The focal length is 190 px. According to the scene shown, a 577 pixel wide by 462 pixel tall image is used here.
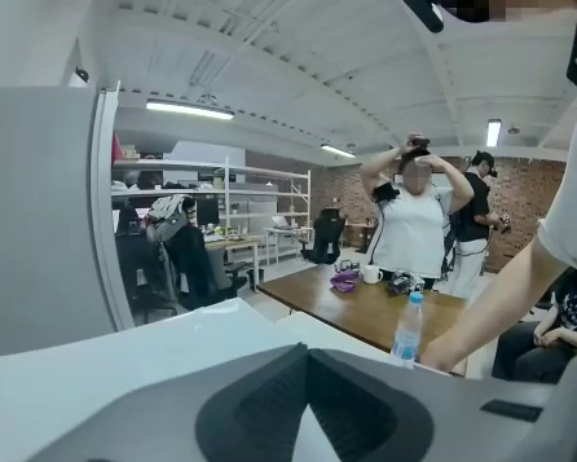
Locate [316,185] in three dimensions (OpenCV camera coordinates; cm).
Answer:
(84.8, -141.7, 596.5)

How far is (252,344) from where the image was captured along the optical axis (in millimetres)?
212

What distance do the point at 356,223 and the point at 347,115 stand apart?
2955mm

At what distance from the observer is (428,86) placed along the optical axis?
7.196ft

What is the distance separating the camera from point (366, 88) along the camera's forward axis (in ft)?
8.785

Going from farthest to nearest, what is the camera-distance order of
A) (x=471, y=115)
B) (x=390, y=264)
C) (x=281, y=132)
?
(x=281, y=132)
(x=471, y=115)
(x=390, y=264)

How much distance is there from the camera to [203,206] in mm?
3012

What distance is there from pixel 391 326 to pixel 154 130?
14.753ft

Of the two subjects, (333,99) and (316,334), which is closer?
(316,334)

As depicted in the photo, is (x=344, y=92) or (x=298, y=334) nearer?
(x=298, y=334)

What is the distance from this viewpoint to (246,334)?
232mm

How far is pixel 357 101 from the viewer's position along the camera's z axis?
3.127 metres

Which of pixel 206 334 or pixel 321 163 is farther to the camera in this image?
pixel 321 163

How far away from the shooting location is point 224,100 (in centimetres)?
322.5

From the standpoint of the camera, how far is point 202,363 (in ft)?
0.580

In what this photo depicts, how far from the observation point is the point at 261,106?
3.528 m

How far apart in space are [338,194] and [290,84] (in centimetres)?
360.7

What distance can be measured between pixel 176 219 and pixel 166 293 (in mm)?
1594

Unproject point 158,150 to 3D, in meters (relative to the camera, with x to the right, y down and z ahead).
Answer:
(-2.902, -1.800, 3.863)

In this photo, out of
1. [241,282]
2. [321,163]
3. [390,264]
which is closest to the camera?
[390,264]

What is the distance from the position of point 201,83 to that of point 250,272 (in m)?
3.061

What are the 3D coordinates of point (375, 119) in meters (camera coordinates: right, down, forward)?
(1.836, -2.458, 3.712)

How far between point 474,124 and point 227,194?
5305 mm
